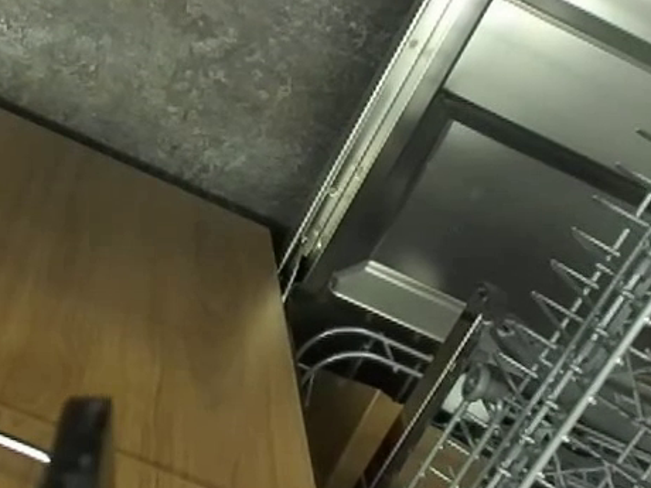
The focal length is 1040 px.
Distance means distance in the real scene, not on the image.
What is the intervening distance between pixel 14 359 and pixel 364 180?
1.662 feet

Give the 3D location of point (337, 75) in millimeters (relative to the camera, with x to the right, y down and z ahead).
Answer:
(11, -202, 1277)

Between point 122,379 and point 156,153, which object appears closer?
point 122,379

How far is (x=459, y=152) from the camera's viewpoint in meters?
1.091

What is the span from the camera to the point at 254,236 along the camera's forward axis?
3.850 ft

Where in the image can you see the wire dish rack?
(561, 437)

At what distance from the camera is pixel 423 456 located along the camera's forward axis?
739mm

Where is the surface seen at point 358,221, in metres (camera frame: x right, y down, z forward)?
(0.032, -0.023, 1.101)

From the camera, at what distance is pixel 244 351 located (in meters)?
0.849

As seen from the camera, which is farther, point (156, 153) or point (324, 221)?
point (156, 153)

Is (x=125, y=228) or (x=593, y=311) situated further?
(x=125, y=228)

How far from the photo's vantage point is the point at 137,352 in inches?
29.57

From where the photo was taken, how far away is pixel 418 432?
73.2 cm

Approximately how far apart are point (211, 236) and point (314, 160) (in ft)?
0.842

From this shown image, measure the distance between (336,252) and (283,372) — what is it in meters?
0.275

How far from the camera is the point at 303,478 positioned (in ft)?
2.289

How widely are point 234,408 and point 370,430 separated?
24.9 cm

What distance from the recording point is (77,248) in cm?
88.0
